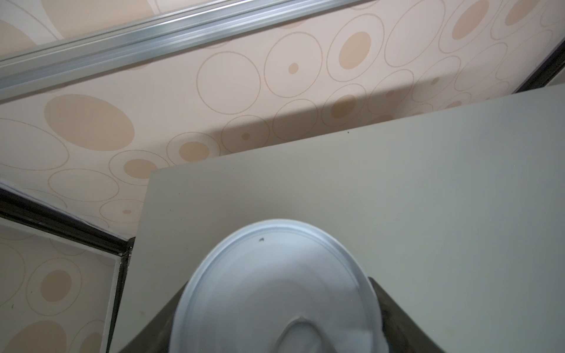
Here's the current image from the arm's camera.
How much farther into the scene does the point at (227, 86) lie than the point at (258, 177)?
=> Just about 14.3 centimetres.
Let me know the depth of the point at (490, 107).
=> Roughly 19.9 centimetres from the viewpoint.
Where along the depth axis is the point at (122, 272), counting from the camera?
=> Roughly 55.2 centimetres from the viewpoint.
How far does the point at (213, 184) lie from the point of view of this shot?
=> Close to 18.3 centimetres.
